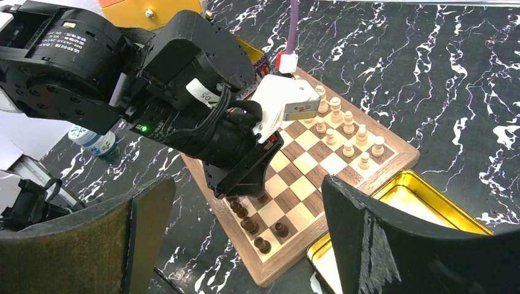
1. How far in front of the end effector tip, along its axis, is the board at (x=308, y=159)?
16.9 cm or so.
2. Is it the gold tray at (x=406, y=192) or the dark pawn at (x=262, y=244) that's closer to the gripper fingers?
Looks like the dark pawn.
3. Does the board at (x=308, y=159) appear on the right-hand side relative to the gripper?
yes
